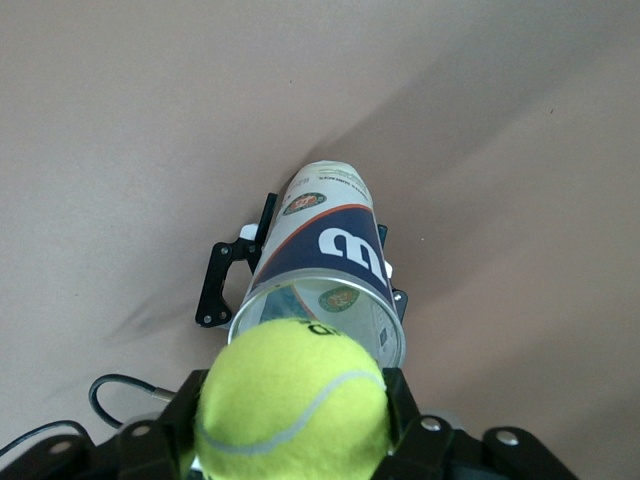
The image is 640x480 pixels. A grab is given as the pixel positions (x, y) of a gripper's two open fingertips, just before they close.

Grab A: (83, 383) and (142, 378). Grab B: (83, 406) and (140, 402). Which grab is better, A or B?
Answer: B

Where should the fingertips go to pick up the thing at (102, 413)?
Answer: [[84, 403], [133, 399]]

